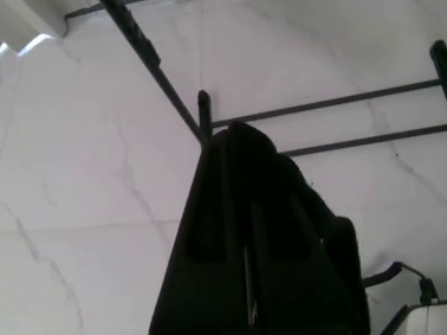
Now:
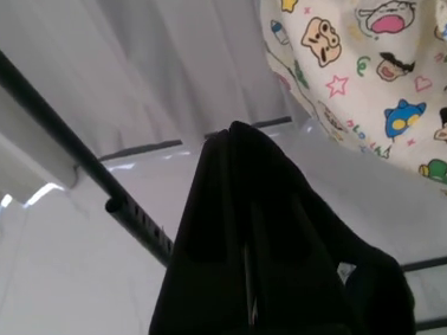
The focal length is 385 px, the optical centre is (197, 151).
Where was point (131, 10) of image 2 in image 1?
out of view
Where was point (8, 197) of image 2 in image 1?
[5, 45]
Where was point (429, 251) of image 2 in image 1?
[383, 83]
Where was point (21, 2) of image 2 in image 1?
out of view
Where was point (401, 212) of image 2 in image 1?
[365, 51]
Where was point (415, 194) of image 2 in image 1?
[380, 36]
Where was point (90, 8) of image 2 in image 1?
out of view
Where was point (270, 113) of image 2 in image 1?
out of view
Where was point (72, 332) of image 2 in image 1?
[67, 155]
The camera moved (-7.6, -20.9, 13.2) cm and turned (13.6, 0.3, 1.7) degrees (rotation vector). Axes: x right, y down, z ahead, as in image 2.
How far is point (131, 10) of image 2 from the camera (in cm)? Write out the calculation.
Match in image 1: out of view, so can't triangulate
Estimated depth ~ 103.7 cm
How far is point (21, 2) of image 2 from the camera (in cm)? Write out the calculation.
Match in image 1: out of view, so can't triangulate
Estimated depth ~ 101.2 cm
